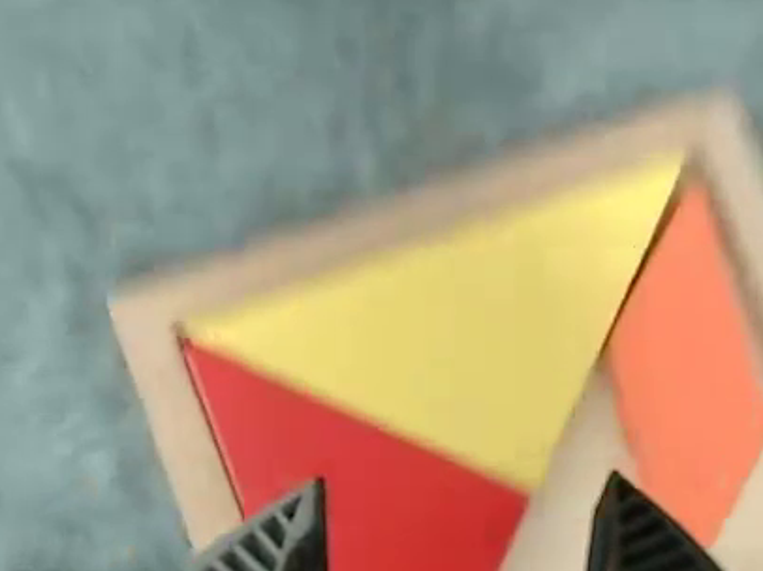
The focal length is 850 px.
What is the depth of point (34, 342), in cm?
16.2
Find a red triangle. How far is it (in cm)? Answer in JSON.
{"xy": [421, 524], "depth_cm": 15.4}
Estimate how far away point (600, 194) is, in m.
0.157
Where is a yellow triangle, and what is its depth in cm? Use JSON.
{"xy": [459, 340], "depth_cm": 15.6}
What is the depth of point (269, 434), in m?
0.154
